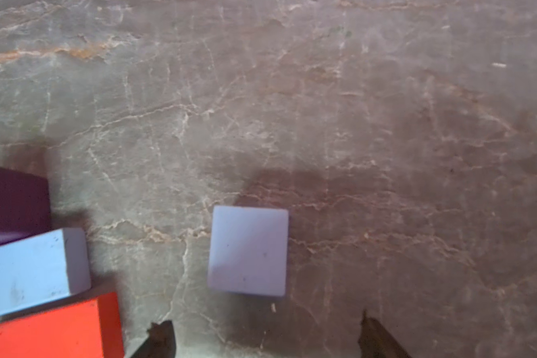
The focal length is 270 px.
Prompt: To widen the gap between the red block located at column 44, row 348 and the pale blue cube located at column 248, row 250 by nudging only the pale blue cube located at column 248, row 250, which side of the pale blue cube located at column 248, row 250 do you touch, right or left, in the camera's view?
Response: left

Prompt: Taking image rows numbered from the bottom, is the row of the pale blue cube located at column 248, row 250 minus the row of the red block located at column 44, row 348 negative or positive?
Response: positive

Prompt: Should a centred tool travel away from or towards the left side of the frame to grab the long blue block located at column 13, row 276?
Response: towards

Prompt: In which direction, right or left, would the red block located at column 44, row 348 travel across the frame if it were taken away from the middle?
Response: left

Prompt: To separate the long blue block located at column 13, row 276 from the pale blue cube located at column 248, row 250 by inserting the gripper between them, on which side of the long blue block located at column 13, row 276 does it enter in the image, left or right?
Response: right

